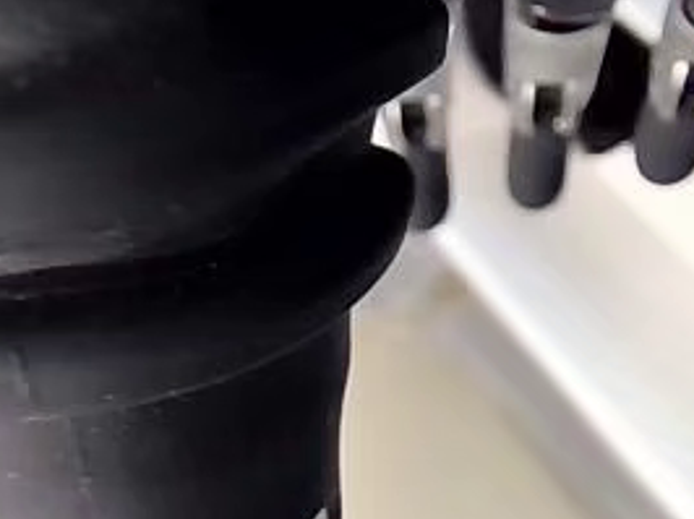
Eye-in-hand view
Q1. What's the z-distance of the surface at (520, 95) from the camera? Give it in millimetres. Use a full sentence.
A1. The camera is separated from the surface at (520, 95) by 153 millimetres.

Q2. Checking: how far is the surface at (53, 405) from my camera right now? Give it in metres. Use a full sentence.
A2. Looking through the camera, the surface at (53, 405) is about 0.060 metres away.

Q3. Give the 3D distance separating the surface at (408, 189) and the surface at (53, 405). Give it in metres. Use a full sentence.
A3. distance from the surface at (408, 189) to the surface at (53, 405) is roughly 0.035 metres

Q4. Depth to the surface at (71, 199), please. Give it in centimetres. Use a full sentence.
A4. The surface at (71, 199) is at a depth of 5.2 centimetres.

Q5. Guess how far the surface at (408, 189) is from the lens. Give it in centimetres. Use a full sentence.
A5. From where the picture was taken, the surface at (408, 189) is about 7.5 centimetres away.

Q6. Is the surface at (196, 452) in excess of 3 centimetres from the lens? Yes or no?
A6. Yes

